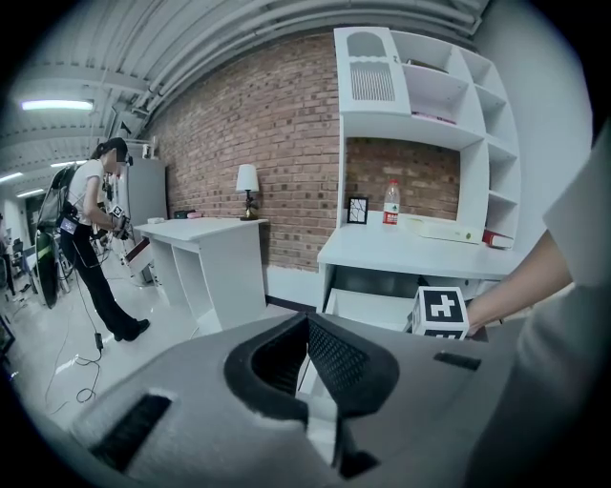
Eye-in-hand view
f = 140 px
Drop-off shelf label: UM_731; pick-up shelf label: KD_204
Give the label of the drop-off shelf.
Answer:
The drop-off shelf label is UM_731.
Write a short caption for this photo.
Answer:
A wide-angle view from a gripper shows a room with white furniture against a brick wall and a person standing to the left.
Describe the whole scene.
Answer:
A fisheye view shows a bright room with a brick wall, a white desk with shelves above it, and a separate white table holding a lamp. A person in a light top and dark trousers stands on the left, wearing gear on their head and back. In the foreground is a grey gripper, with an arm reaching in from the right near a cube with a black and white marker.
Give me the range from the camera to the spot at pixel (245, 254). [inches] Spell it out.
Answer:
Thirty-four inches.
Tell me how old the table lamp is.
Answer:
Can't tell from a photo.
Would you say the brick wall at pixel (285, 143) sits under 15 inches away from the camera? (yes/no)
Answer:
No.
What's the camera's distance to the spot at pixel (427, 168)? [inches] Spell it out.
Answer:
Twenty-six inches.
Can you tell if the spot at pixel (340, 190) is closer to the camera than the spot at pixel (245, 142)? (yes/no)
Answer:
Yes.
